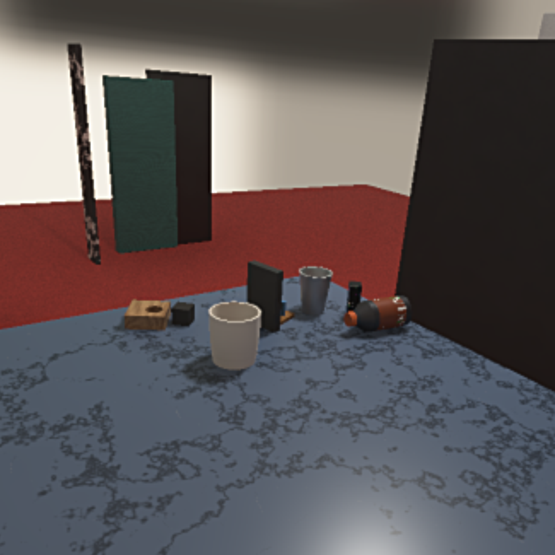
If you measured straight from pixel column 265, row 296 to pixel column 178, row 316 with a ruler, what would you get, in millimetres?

178

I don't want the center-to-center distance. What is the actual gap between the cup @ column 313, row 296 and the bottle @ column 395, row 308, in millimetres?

79

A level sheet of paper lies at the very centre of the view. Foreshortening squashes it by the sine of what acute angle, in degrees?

20

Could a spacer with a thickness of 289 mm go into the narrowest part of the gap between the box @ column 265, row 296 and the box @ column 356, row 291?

no

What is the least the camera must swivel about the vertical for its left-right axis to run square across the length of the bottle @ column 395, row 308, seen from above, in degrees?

62

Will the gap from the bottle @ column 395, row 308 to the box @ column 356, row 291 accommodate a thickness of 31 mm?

no

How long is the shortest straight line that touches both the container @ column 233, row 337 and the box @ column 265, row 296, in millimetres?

92

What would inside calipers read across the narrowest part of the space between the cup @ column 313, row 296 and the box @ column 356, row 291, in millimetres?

39

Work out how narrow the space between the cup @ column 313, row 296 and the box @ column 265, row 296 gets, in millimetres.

95

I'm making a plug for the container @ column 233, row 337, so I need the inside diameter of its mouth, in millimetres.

82

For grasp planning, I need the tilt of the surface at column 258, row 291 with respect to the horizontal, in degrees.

90

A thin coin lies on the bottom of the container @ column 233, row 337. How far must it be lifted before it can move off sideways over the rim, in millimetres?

92

